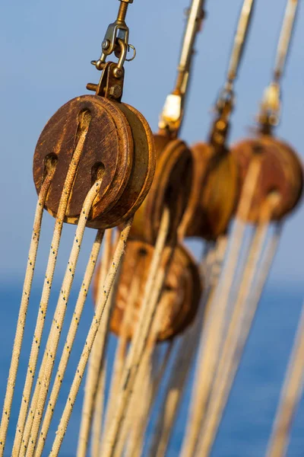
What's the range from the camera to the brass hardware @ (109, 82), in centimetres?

181.2

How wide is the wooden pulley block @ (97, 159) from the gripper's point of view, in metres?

0.139

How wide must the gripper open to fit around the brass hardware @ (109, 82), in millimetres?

29

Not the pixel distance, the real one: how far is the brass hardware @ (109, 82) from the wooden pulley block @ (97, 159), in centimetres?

9.8

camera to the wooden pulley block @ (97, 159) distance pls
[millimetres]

1774

